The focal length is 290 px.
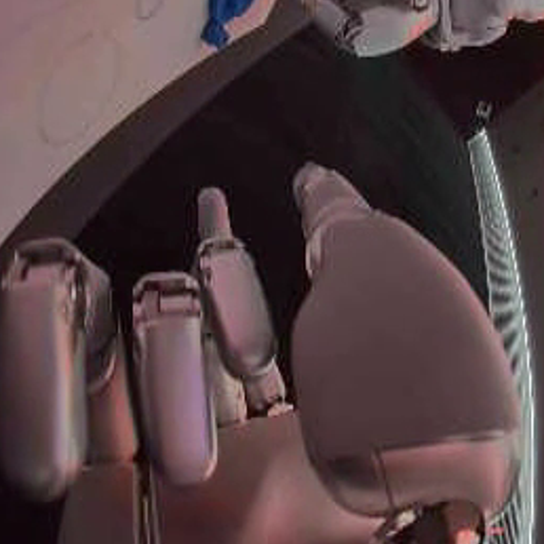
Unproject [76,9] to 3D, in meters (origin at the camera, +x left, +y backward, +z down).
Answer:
(0.097, -0.095, -0.098)

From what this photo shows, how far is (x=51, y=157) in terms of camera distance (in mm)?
146

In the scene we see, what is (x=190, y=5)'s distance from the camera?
0.579 feet

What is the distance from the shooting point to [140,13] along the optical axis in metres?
0.137

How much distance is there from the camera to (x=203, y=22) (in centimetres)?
21.0

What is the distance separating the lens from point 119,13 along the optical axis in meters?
0.122

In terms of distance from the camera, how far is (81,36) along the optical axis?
109mm

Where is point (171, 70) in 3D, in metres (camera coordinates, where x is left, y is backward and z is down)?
(0.093, -0.223, -0.144)

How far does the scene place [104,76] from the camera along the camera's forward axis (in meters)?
0.149

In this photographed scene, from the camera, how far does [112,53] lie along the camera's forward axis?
14.2 centimetres

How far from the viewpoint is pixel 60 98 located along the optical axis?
124 mm

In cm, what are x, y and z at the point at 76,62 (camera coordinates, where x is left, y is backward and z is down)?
(11.0, -11.8, -8.9)
